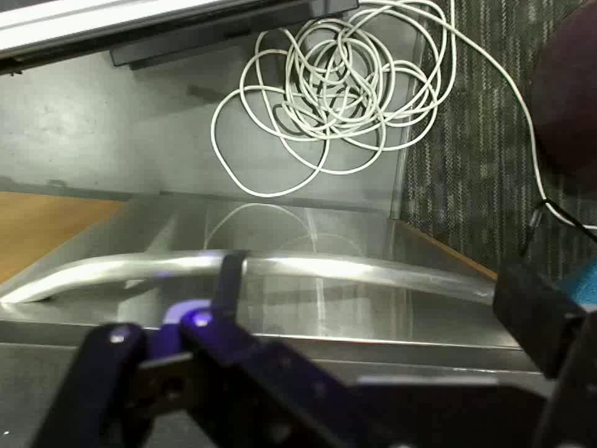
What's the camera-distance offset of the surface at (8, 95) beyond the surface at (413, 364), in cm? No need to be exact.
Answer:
about 77 cm
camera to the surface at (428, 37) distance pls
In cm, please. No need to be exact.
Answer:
about 125 cm
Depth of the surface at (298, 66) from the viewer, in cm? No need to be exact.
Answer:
about 120 cm
